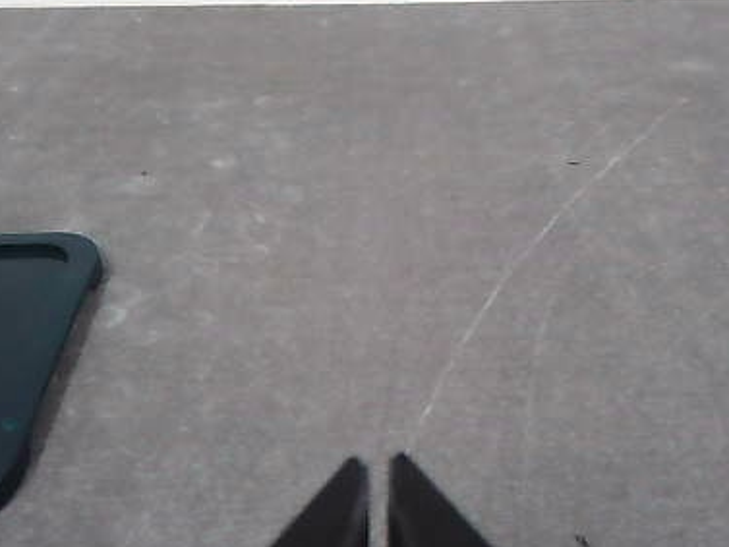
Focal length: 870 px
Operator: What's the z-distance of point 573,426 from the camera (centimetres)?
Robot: Its depth is about 29.1 cm.
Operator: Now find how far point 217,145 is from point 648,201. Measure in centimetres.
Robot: 22.5 cm
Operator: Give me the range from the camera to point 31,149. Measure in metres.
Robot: Roughly 0.466 m from the viewpoint.
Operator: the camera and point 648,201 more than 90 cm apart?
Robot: no
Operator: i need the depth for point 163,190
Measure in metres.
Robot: Its depth is about 0.429 m.
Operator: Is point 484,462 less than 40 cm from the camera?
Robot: yes
